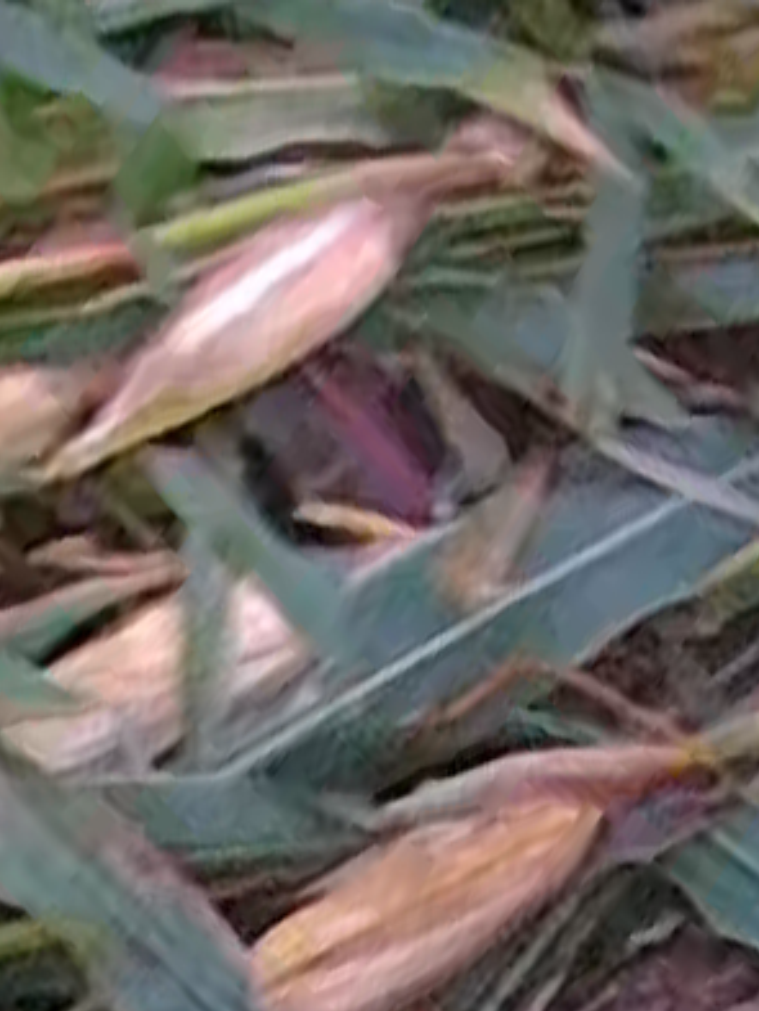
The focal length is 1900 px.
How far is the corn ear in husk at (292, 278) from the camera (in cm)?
92.2
